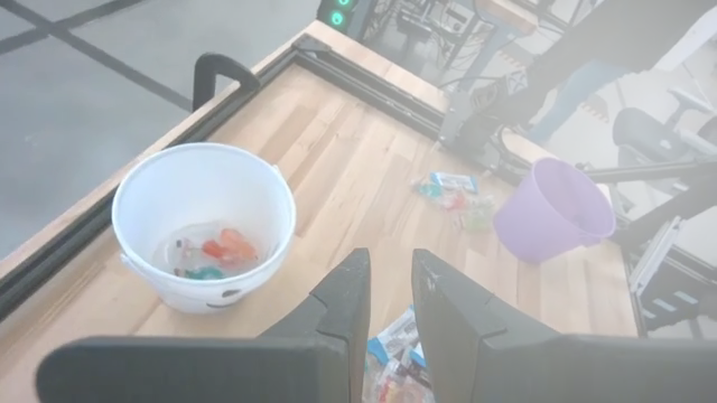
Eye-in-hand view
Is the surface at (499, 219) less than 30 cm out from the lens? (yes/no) no
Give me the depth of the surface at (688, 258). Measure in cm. about 72.8 cm
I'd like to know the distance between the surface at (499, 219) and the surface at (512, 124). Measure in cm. about 16.6 cm
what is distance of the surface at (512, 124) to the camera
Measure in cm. about 61.7 cm
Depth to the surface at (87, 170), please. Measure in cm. about 133.5 cm
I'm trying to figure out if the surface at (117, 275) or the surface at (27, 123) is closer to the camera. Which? the surface at (117, 275)
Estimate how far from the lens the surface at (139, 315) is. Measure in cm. about 34.7 cm
